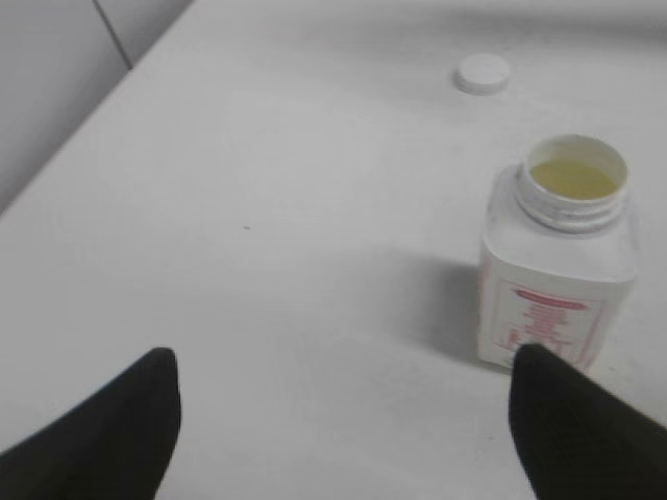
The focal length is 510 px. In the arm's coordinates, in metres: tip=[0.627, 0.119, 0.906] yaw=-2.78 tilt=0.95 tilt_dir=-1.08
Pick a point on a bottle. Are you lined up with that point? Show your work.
Bottle: at (559, 242)
Going straight down, the gripper lands at: (396, 477)
Offset right in the image: about 0.073 m
Offset up in the image: about 0.069 m
Image right, in the arm's axes = (cos(yaw), sin(yaw)) = (cos(-2.78), sin(-2.78)) = (-0.935, -0.354)
Image up, in the arm's axes = (-sin(yaw), cos(yaw)) = (0.354, -0.935)
Move = offset right * image right + offset up * image up = 0.073 * (-0.935, -0.354) + 0.069 * (0.354, -0.935) = (-0.044, -0.090) m
New position = tip + move = (0.627, 0.119) + (-0.044, -0.090) = (0.583, 0.029) m
Length of the move = sqrt((-0.044)^2 + (-0.090)^2) = 0.100 m
Lined up (within 0.02 m)? 0.100 >= 0.02, so no
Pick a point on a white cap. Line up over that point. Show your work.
White cap: at (483, 73)
Going straight down, the gripper lands at: (396, 477)
Offset right in the image: about 0.084 m
Offset up in the image: about 0.302 m
Image right, in the arm's axes = (cos(yaw), sin(yaw)) = (cos(-2.78), sin(-2.78)) = (-0.935, -0.354)
Image up, in the arm's axes = (-sin(yaw), cos(yaw)) = (0.354, -0.935)
Move = offset right * image right + offset up * image up = 0.084 * (-0.935, -0.354) + 0.302 * (0.354, -0.935) = (0.028, -0.312) m
New position = tip + move = (0.627, 0.119) + (0.028, -0.312) = (0.655, -0.193) m
Length of the move = sqrt(0.028^2 + (-0.312)^2) = 0.313 m
Already lined up (within 0.02 m)? 0.313 >= 0.02, so no
